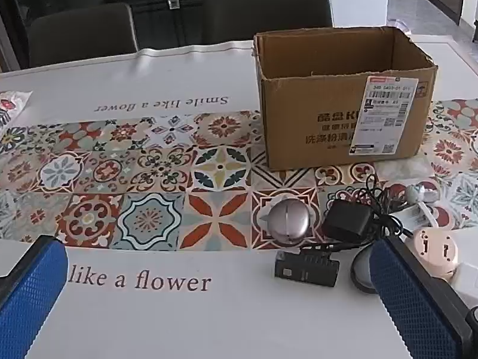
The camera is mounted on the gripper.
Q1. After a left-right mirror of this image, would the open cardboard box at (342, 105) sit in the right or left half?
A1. left

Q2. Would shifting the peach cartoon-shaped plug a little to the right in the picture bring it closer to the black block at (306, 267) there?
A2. no

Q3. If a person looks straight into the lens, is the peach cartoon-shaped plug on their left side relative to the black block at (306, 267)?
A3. yes

